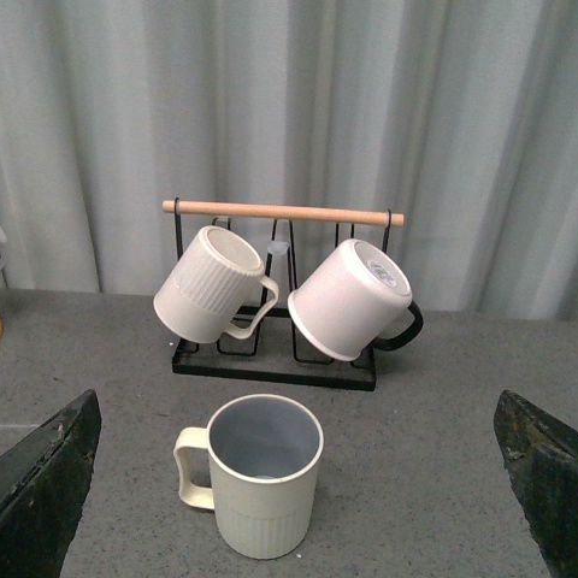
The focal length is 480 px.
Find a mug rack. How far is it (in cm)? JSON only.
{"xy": [278, 355], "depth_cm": 56.9}
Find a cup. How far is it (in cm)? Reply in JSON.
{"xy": [263, 440], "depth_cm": 40.0}
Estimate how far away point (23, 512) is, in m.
0.071
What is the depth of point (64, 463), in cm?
8.1
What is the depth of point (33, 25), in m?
0.507
